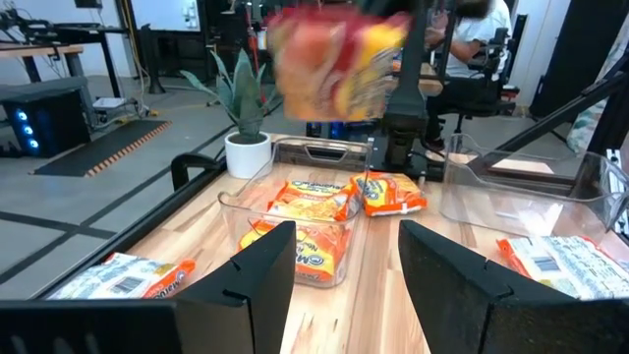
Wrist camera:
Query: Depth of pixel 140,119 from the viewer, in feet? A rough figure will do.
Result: 13 ft
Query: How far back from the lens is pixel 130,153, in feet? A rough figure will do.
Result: 9 ft
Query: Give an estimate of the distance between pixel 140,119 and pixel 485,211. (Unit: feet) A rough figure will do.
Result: 14 ft
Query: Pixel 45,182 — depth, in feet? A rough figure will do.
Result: 8 ft
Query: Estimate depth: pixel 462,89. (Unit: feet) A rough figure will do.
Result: 7 ft
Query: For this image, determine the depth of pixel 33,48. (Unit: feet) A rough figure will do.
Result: 8 ft
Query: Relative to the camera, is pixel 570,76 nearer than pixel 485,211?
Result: no
